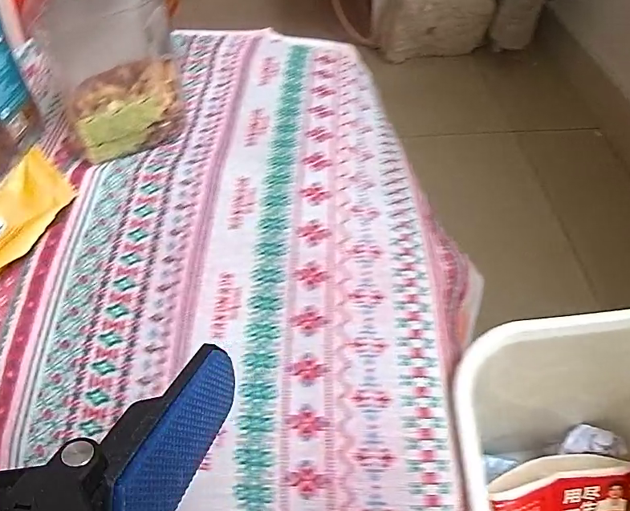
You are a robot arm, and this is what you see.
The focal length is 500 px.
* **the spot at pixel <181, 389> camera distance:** 94 mm
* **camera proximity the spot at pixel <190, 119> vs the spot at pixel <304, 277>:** the spot at pixel <304, 277>
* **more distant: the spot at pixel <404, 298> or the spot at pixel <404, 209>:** the spot at pixel <404, 209>
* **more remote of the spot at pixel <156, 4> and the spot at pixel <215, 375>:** the spot at pixel <156, 4>
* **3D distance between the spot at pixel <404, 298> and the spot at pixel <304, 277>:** 57 mm
